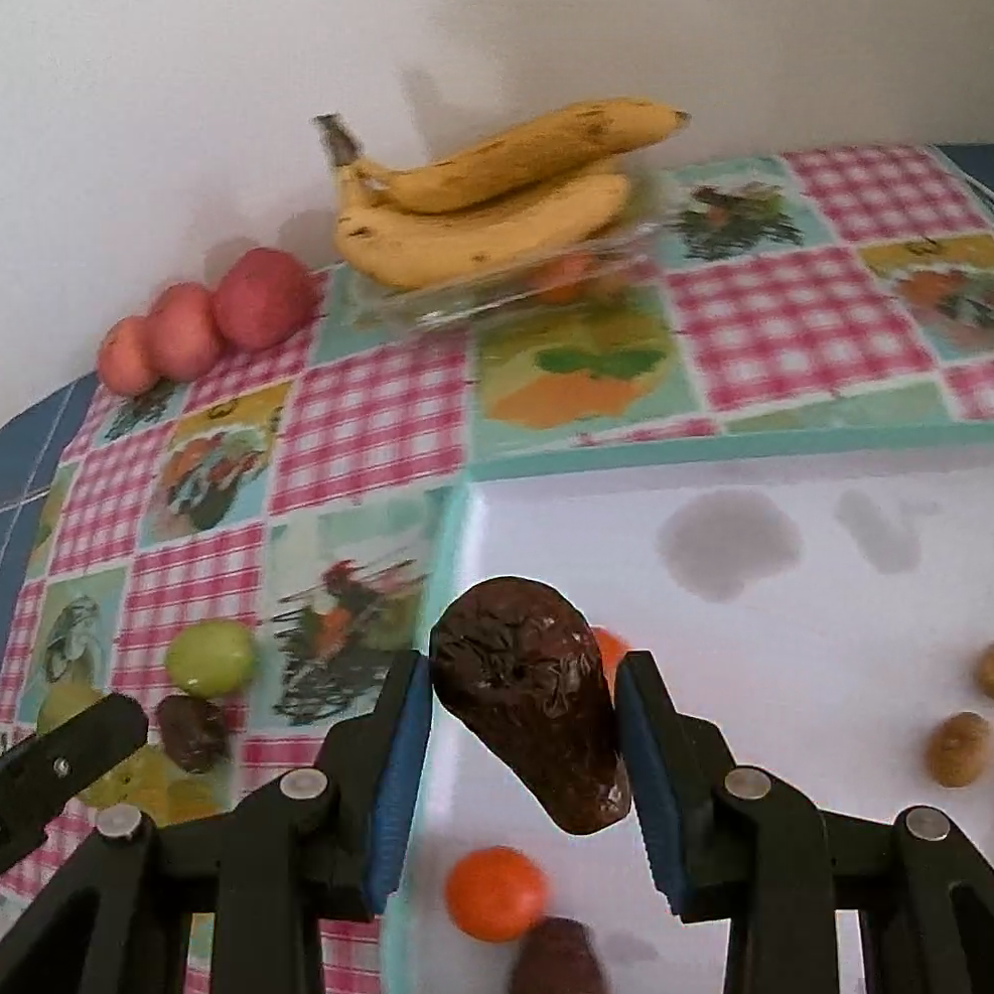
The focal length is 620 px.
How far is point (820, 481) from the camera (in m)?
0.247
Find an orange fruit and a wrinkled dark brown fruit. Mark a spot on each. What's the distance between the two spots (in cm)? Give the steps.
Orange fruit: at (494, 892), depth ≈ 17.8 cm
Wrinkled dark brown fruit: at (517, 665), depth ≈ 11.0 cm
Offset across the image ≈ 10.0 cm
Depth offset = 17.8 - 11.0 = 6.8 cm
Straight-line distance = sqrt(offset across the image^2 + depth offset^2) = sqrt(10.0^2 + 6.8^2) = 12.1 cm
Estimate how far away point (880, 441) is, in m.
0.225
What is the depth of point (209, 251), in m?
0.465
